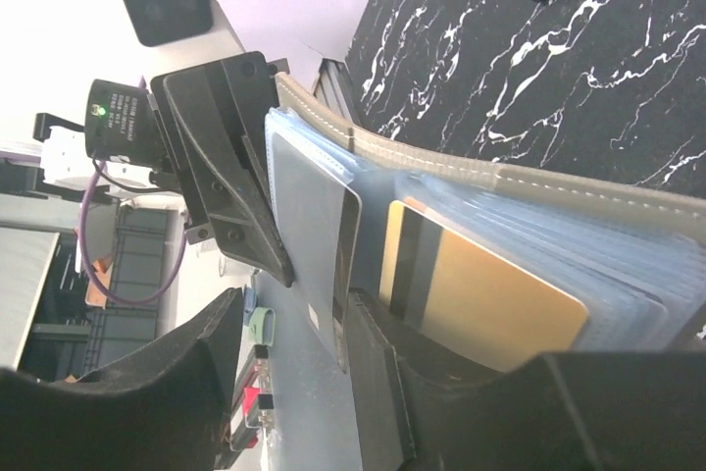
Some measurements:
1. Of the light blue card seen at <315, 236> or the orange card seen at <494, 299>, which one would someone be wrong to call the one on the right in this photo?
the light blue card
2. If the photo were flipped horizontally, which side would the orange card seen at <494, 299> be on, right or left?
left
